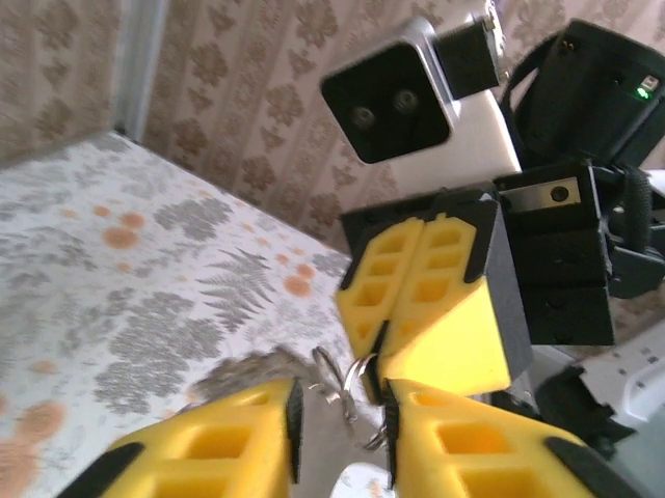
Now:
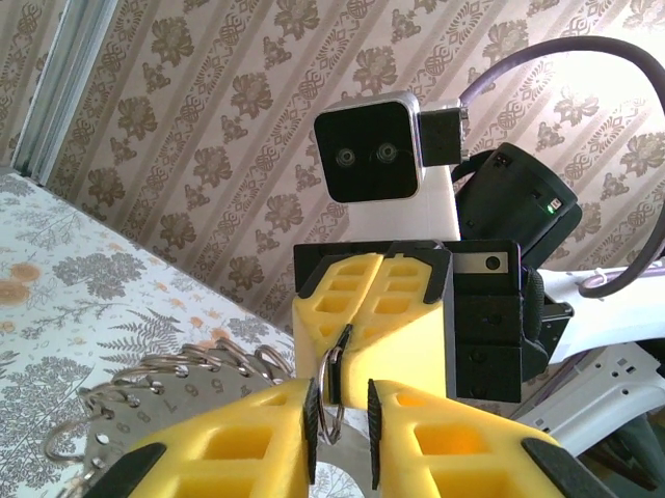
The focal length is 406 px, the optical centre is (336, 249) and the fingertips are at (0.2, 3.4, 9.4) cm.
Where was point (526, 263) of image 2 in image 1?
[622, 162]
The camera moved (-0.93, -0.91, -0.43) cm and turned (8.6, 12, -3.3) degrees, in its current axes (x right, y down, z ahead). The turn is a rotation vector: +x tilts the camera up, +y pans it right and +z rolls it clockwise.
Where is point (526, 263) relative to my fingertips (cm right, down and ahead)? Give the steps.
In image 1: (622, 162)
Lens distortion: too large to triangulate
Depth ≈ 25.6 cm
Right of the camera = (x − centre x) × depth / focal length = (526 − 336) × 25.6 / 406 = 12.0 cm
Down from the camera = (y − centre y) × depth / focal length = (263 − 249) × 25.6 / 406 = 0.9 cm
Offset = (right, down, depth) − fingertips = (12.0, 0.9, 25.6) − (0.2, 3.4, 9.4) = (11.8, -2.5, 16.2) cm
If I closed now, would that point be between the fingertips? no
